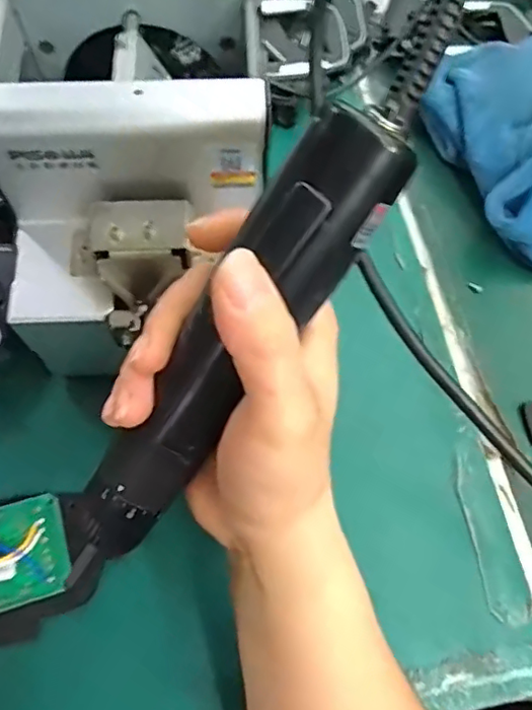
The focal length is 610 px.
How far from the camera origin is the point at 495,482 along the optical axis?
0.343 m

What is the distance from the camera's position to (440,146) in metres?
0.420

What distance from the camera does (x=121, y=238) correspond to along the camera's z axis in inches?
10.64

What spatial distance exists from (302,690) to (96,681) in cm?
14.5

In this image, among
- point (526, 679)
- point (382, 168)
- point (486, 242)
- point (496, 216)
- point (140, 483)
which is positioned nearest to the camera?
point (382, 168)

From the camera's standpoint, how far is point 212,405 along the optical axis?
22.9cm

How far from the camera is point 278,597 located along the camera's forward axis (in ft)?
0.755

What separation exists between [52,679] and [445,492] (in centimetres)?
22.7

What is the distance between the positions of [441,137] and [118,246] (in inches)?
10.24

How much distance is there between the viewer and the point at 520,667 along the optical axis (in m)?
0.305

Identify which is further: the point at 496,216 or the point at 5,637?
the point at 496,216

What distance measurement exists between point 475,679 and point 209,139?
287 millimetres

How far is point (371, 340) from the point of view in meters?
0.331

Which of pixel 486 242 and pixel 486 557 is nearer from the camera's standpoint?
pixel 486 557

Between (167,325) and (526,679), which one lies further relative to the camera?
(526,679)

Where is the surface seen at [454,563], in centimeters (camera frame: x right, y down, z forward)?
(10.0, 11.0, 32.4)

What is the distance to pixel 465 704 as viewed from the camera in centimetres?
29.8

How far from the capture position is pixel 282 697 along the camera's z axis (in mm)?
237

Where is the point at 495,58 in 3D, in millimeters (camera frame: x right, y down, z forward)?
(154, -199, 405)

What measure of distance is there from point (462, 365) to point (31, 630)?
0.275 metres

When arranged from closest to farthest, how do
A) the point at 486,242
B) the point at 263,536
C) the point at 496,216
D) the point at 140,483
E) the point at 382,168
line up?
the point at 382,168 → the point at 263,536 → the point at 140,483 → the point at 496,216 → the point at 486,242

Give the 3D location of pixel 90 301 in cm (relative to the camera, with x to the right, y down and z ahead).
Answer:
(-8.3, -2.5, 28.5)

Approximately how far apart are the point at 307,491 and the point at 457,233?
262mm
